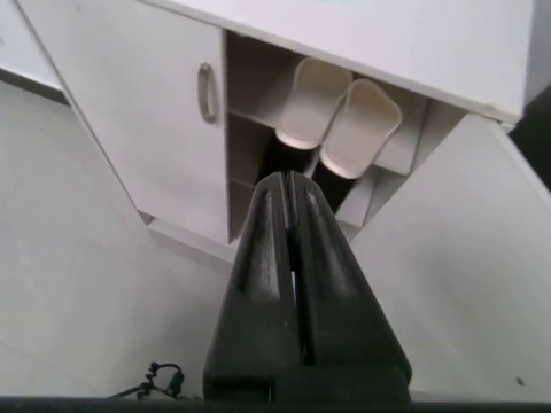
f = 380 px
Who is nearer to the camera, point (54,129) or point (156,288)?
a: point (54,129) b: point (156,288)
b
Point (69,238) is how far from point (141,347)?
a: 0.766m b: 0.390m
b
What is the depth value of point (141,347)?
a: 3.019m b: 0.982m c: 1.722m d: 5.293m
b
